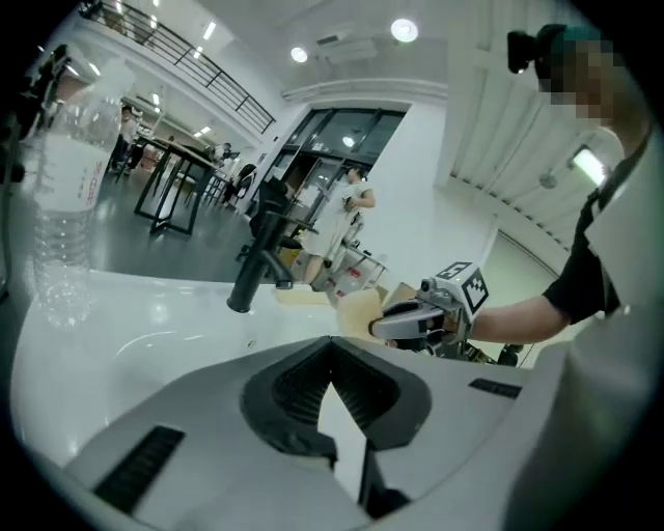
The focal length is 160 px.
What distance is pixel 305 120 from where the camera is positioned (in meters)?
4.205

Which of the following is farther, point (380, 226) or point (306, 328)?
point (380, 226)

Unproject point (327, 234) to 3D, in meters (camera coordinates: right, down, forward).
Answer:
(-0.034, -0.272, 1.587)

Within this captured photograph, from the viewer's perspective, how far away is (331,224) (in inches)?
62.54

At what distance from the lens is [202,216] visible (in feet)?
7.129

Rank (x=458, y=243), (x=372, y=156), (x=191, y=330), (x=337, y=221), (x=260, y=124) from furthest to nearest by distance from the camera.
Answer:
(x=260, y=124), (x=372, y=156), (x=458, y=243), (x=337, y=221), (x=191, y=330)

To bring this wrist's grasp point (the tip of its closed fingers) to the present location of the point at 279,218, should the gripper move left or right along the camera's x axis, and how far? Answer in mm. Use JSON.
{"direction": "left", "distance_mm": 86}

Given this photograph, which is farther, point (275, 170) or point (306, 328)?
point (275, 170)

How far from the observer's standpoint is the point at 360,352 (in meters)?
0.081

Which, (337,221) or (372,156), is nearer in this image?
(337,221)

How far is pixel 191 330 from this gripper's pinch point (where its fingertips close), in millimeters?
205

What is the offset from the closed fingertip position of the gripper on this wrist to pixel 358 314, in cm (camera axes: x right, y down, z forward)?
(3.0, 2.0, 9.6)

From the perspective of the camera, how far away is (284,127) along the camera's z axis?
417.5 centimetres

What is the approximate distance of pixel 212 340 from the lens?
18.0 centimetres

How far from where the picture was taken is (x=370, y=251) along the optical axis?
8.033ft

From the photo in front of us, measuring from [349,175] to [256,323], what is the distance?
75.21 inches

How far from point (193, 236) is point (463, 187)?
3843 mm

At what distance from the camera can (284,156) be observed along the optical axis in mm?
4284

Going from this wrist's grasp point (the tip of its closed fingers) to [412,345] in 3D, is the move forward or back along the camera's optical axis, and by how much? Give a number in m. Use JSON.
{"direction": "forward", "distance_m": 0.112}

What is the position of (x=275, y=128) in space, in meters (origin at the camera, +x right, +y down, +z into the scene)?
(-1.935, -4.694, 4.345)

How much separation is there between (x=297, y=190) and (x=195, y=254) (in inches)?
130.54

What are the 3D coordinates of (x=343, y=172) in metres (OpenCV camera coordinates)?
(0.309, -2.069, 3.352)

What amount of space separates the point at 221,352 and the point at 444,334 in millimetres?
342

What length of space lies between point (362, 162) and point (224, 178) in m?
3.861

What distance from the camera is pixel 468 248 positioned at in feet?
6.198

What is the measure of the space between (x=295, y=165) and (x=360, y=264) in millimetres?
3771

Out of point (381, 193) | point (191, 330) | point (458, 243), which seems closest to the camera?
point (191, 330)
